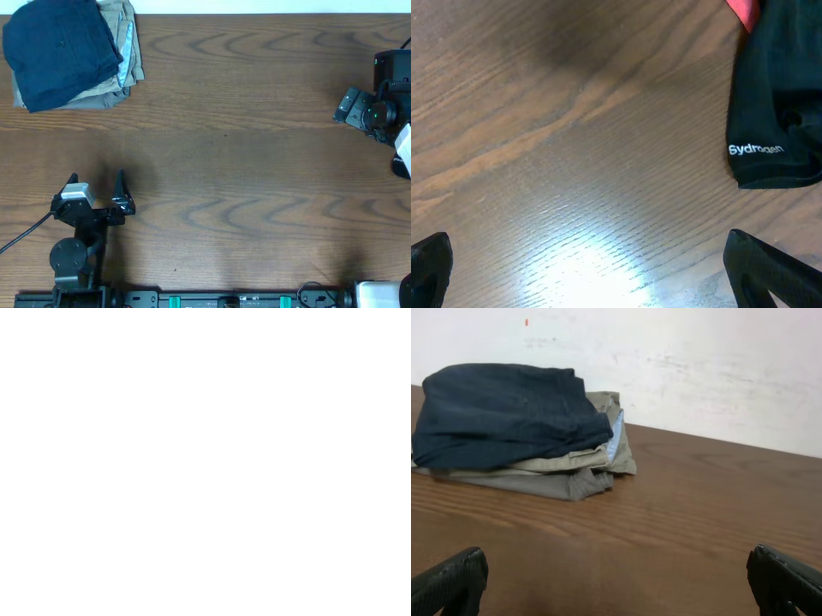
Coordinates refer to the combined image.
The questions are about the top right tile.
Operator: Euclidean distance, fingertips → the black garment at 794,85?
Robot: It's 24.9 cm.
